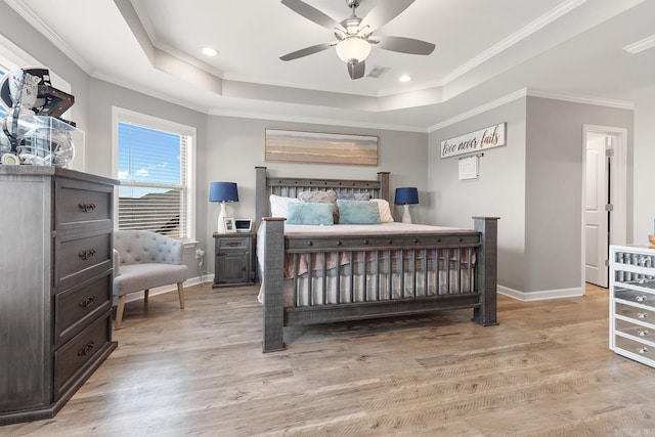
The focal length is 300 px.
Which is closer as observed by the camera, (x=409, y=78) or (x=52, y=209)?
(x=52, y=209)

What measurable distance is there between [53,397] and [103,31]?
2.61 metres

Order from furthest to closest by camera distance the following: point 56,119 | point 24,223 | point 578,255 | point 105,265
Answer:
1. point 578,255
2. point 105,265
3. point 56,119
4. point 24,223

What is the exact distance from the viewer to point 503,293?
381cm

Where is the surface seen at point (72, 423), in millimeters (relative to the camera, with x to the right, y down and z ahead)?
(-1237, 992, 1454)

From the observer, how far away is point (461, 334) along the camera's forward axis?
254 centimetres

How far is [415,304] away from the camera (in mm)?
2564

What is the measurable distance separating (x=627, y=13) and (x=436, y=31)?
51.9 inches

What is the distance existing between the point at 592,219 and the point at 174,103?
5.89 meters

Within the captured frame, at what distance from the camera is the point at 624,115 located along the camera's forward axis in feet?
12.5

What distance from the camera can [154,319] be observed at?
2857mm

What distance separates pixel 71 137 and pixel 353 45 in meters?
1.98

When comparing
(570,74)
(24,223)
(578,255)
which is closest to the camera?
(24,223)

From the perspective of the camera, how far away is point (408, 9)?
2447mm

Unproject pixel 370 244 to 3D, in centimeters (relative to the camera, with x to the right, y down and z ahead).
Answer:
(35, 21, 244)

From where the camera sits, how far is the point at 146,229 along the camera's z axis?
373cm

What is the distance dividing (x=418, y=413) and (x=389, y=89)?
3866mm

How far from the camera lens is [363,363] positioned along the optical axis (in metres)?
2.04

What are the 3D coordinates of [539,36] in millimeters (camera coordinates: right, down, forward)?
(1849, -1586, 2613)

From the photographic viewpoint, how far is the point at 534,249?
353 cm

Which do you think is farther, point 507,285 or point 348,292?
point 507,285

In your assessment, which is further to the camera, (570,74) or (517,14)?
(570,74)

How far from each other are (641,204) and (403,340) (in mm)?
2680
